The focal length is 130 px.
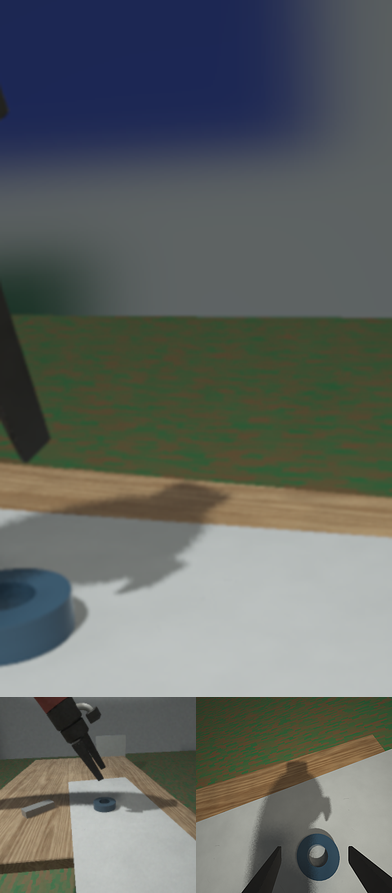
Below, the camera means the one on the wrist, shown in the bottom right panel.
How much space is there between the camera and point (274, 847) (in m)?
0.24

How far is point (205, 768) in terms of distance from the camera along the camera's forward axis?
1519 millimetres

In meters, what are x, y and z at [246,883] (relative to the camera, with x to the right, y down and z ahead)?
(-0.079, 0.151, 0.224)

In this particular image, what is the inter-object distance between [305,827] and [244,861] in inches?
5.07

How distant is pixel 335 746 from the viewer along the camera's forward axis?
0.32m

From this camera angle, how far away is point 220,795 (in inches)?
13.48

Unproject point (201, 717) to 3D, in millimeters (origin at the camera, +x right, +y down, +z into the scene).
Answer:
(-1513, -1276, 2232)

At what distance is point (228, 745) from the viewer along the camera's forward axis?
63.91 inches

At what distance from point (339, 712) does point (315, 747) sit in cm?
54.4

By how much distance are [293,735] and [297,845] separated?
1.37 m

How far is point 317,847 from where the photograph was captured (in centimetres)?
21.8

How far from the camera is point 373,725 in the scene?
1.15 meters

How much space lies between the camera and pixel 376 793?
23.3 cm

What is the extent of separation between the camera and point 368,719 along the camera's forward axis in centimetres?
120.2

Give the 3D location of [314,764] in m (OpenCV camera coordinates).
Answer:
(0.051, -0.072, 0.307)

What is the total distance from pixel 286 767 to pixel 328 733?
1143 millimetres

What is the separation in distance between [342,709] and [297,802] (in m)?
1.55
